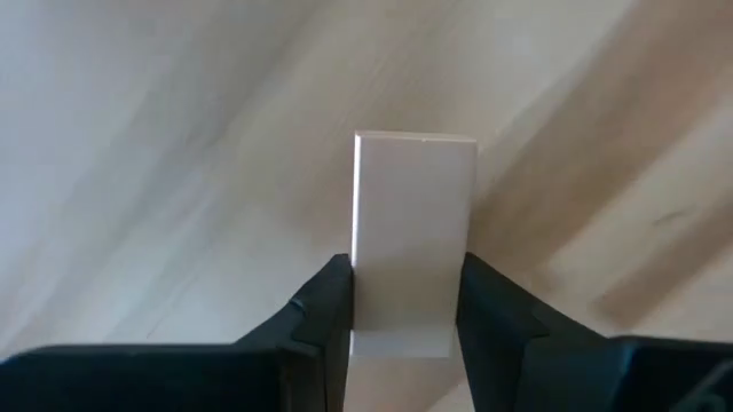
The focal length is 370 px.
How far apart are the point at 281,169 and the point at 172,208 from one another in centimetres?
3.8

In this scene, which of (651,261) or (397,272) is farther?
(651,261)

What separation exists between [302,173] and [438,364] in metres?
0.085

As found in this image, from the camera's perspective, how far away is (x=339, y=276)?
8.9 centimetres

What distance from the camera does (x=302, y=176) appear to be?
0.121 metres

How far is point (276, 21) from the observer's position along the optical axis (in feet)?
0.365

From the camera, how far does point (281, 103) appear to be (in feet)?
0.381

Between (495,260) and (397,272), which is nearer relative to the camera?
(397,272)

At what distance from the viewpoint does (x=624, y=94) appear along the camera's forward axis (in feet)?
0.392

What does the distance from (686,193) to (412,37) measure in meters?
0.109

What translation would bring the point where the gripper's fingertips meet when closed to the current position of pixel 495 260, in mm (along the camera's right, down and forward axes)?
(34, -1, 20)

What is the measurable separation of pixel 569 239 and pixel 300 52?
0.110 metres

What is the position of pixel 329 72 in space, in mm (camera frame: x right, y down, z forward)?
(-12, -43, 115)

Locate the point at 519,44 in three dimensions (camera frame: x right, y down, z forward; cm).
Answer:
(4.7, -5.2, 11.5)

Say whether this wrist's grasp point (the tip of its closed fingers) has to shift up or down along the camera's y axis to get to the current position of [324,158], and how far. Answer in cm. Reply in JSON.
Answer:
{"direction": "up", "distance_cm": 3.6}

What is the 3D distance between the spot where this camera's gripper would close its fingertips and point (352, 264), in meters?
0.020

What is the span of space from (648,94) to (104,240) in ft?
0.610

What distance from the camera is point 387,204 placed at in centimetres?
9.0

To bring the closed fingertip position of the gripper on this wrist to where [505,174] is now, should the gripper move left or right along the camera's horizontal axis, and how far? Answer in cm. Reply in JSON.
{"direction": "right", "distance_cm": 3.5}

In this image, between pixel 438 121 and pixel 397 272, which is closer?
pixel 397 272

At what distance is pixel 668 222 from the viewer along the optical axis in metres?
0.129

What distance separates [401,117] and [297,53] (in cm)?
3.8

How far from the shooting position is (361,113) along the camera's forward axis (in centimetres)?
11.8

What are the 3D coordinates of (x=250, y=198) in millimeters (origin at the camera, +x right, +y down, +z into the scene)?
(-39, -4, 122)

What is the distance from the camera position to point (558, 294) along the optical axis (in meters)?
0.133
